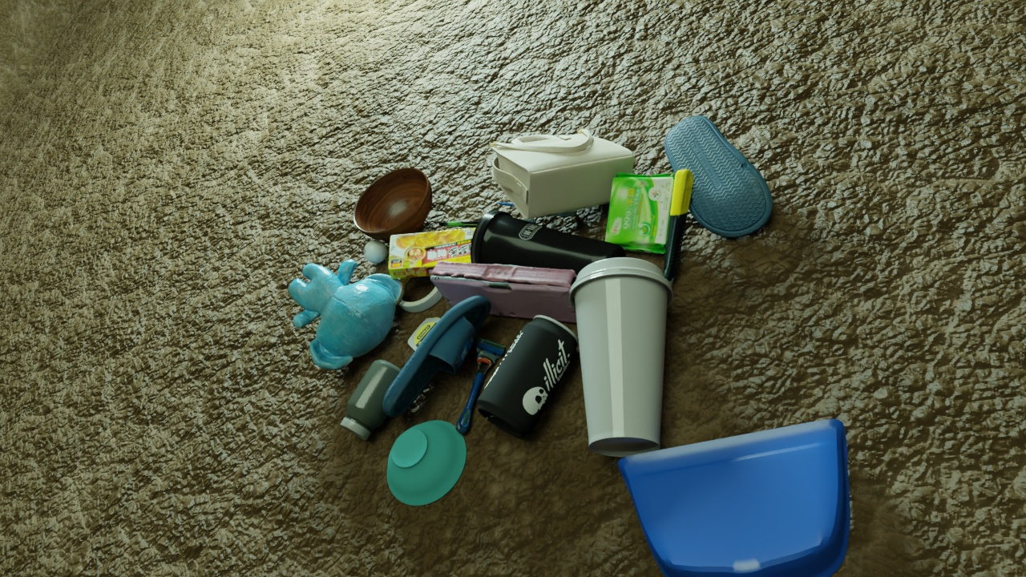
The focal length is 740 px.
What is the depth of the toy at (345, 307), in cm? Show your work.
Edges: (289, 292), (402, 292)
Real span across the line of sight ≈ 17.9 cm
Apparent span = 402 - 289 = 113 px
Depth = focal length × real span / apparent span = 740 × 17.9 / 113 = 117.2 cm
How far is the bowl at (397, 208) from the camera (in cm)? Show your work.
Edges: (356, 204), (431, 203)
Real span across the line of sight ≈ 13.1 cm
Apparent span = √((431 - 356)² + (204 - 203)²) = 75 px
Depth = focal length × real span / apparent span = 740 × 13.1 / 75 = 129.3 cm
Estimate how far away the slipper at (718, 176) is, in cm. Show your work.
Edges: (672, 126), (756, 231)
Real span across the line of sight ≈ 18.9 cm
Apparent span = √((756 - 672)² + (231 - 126)²) = 134 px
Depth = focal length × real span / apparent span = 740 × 18.9 / 134 = 104.4 cm
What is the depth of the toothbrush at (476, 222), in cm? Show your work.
Edges: (439, 224), (536, 221)
Real span across the line of sight ≈ 15.9 cm
Apparent span = √((536 - 439)² + (224 - 221)²) = 97 px
Depth = focal length × real span / apparent span = 740 × 15.9 / 97 = 121.3 cm
